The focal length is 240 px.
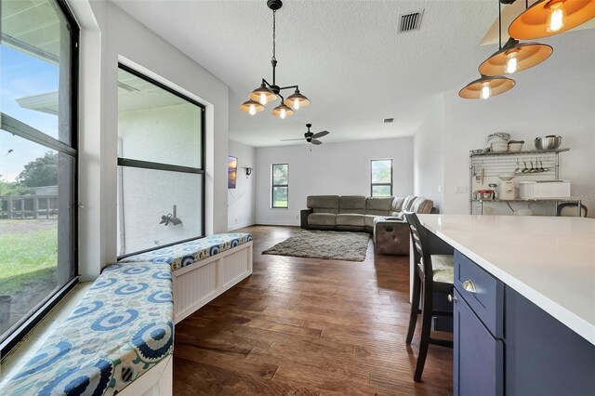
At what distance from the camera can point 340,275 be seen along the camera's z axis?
3061 mm

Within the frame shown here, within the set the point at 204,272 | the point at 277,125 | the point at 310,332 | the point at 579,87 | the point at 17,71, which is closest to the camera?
the point at 17,71

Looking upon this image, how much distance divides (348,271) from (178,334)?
2093mm

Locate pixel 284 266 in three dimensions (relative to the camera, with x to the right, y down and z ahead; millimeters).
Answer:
(-178, 969, 3451)

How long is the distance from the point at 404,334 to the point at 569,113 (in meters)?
3.93

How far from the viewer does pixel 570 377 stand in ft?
1.80

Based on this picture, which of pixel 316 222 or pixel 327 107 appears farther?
pixel 316 222

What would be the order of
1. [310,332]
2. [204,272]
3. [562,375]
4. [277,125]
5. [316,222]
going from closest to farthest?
[562,375] < [310,332] < [204,272] < [277,125] < [316,222]

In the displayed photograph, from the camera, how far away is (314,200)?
727 cm

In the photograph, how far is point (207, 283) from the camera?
7.55 feet

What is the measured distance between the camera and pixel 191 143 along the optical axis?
9.53 ft

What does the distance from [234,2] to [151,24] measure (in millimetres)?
853

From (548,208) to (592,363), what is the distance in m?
4.15

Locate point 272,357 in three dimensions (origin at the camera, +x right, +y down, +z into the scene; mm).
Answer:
(-157, 1016, 1552)

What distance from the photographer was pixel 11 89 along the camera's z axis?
108 centimetres

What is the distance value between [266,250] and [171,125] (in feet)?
8.45

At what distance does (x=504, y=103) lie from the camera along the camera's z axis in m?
3.53

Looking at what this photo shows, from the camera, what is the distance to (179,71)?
2.57 m

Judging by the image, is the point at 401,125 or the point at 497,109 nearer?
the point at 497,109

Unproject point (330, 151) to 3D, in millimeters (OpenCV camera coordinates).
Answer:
(1023, -1456, 7547)

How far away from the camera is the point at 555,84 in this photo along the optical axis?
11.0 feet

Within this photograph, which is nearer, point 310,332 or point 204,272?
point 310,332

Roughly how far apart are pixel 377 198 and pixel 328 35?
5046mm
